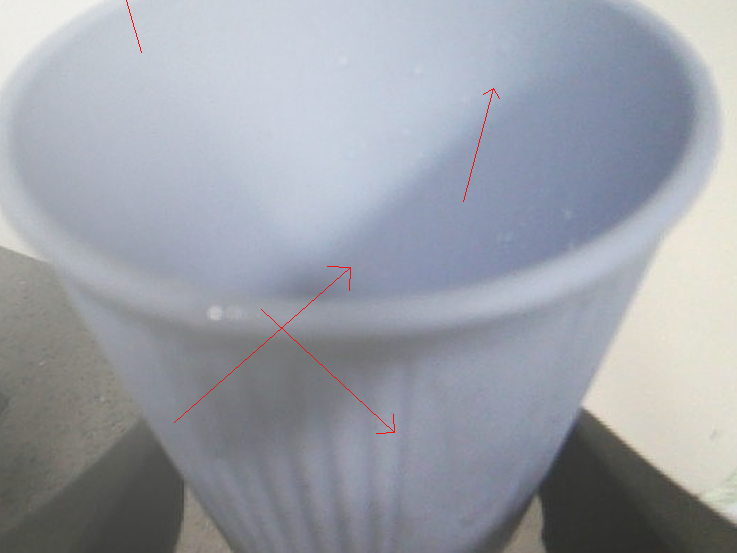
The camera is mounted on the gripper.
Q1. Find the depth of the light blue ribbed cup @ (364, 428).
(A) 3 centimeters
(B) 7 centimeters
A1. B

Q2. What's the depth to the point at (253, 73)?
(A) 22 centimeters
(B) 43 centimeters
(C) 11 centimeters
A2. C

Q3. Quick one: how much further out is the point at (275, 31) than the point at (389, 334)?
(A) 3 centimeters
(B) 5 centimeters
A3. B

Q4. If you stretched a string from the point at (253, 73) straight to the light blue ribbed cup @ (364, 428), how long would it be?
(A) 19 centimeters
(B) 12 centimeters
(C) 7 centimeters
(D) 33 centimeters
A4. C

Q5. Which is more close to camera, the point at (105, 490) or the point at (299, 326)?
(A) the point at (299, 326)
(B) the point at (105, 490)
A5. A

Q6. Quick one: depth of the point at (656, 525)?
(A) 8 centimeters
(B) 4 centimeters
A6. A

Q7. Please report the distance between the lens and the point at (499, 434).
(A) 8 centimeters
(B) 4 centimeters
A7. A

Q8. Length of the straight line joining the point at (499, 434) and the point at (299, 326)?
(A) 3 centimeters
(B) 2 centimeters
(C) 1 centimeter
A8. A

